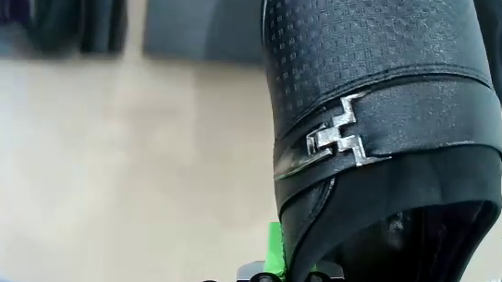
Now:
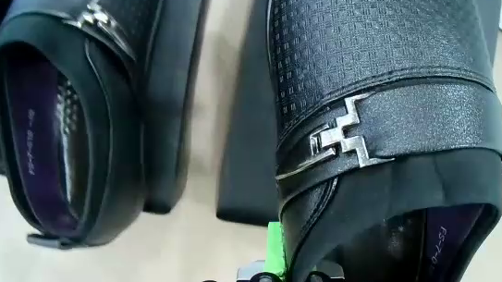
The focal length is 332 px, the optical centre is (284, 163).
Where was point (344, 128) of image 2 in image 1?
moved
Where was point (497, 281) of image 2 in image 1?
hidden
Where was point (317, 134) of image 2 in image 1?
moved
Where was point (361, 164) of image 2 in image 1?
moved
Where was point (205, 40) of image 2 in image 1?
out of view
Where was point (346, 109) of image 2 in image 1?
moved
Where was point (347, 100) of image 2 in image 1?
moved
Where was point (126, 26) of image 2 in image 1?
out of view
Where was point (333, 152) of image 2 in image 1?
moved
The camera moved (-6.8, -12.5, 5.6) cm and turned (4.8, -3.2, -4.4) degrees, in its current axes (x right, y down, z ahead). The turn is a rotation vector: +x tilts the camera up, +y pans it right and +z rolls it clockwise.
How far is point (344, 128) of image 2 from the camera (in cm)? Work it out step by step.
Match in image 1: it moved, so can't triangulate
Estimated depth ≈ 10.0 cm
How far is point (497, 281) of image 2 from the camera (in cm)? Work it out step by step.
Match in image 1: hidden, so can't triangulate
Estimated depth ≈ 37.0 cm
